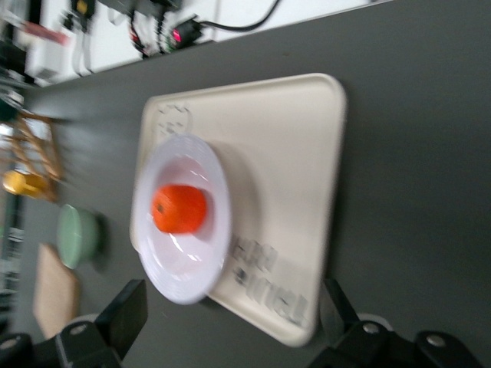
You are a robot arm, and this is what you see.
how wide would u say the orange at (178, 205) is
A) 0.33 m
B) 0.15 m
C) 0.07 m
C) 0.07 m
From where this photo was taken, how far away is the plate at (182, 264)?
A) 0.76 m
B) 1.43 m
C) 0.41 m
C) 0.41 m
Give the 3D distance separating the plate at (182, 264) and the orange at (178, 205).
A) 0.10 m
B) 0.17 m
A) 0.10 m
